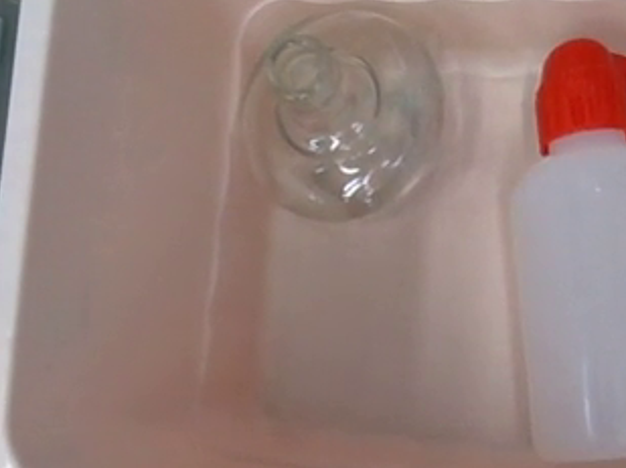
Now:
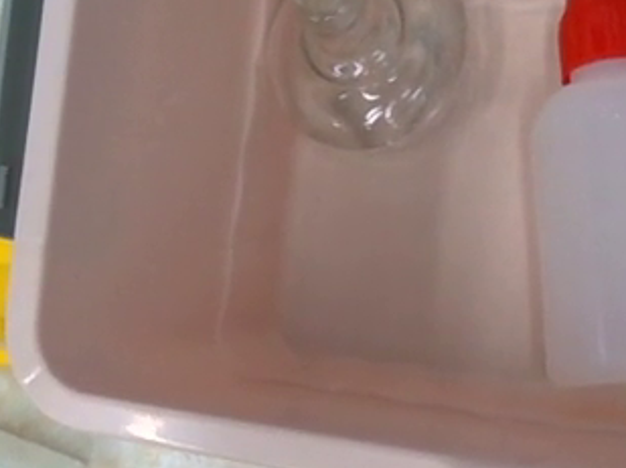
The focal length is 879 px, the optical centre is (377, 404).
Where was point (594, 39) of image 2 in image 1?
[572, 110]
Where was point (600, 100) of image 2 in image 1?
[580, 172]
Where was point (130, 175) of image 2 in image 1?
[102, 258]
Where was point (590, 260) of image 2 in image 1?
[574, 334]
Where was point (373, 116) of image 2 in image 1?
[351, 189]
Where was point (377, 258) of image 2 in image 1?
[357, 327]
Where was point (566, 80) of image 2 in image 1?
[545, 150]
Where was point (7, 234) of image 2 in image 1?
out of view
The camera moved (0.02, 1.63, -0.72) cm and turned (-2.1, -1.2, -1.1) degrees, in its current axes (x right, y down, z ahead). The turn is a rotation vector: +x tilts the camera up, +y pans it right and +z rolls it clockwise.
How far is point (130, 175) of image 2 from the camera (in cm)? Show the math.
Same point in image 1: (102, 258)
Lens distortion: small
Without the rotation = (102, 258) rotated by (2.1, 1.2, 1.1) degrees = (123, 221)
Shift in y = 221 - 175 = 46 px
Pixels from centre = 221 - 404 = -183 px
Depth = (focal length × move down - pixels from centre × move ahead) / shift = (879 × 1.63 - (-183) × (-0.72)) / 46 = (1432.77 - 131.76) / 46 = 1301.01 / 46 = 28.3 cm
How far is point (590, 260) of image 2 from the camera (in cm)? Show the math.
Same point in image 1: (574, 334)
Lens distortion: small
Without the rotation = (574, 334) rotated by (2.1, 1.2, 1.1) degrees = (596, 305)
Shift in y = 305 - 260 = 45 px
Pixels from centre = 305 - 404 = -99 px
Depth = (focal length × move down - pixels from centre × move ahead) / shift = (879 × 1.63 - (-99) × (-0.72)) / 45 = (1432.77 - 71.28) / 45 = 1361.49 / 45 = 30.3 cm
